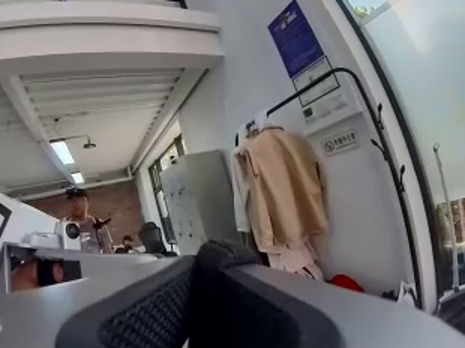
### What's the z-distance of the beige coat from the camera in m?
Approximately 1.37 metres

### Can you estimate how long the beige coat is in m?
Approximately 0.72 metres

